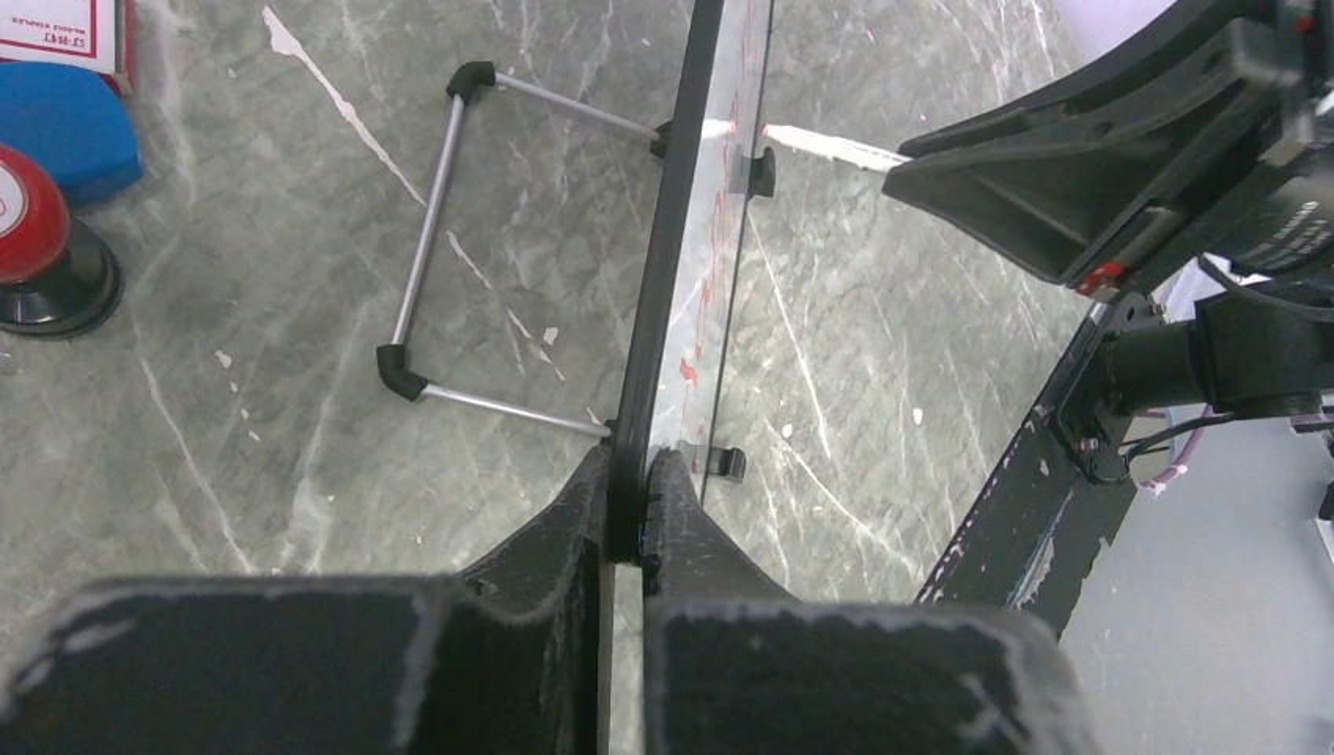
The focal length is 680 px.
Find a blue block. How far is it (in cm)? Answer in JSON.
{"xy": [66, 126], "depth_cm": 21.9}
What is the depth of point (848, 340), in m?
0.407
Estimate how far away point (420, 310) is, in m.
0.286
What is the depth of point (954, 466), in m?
0.436
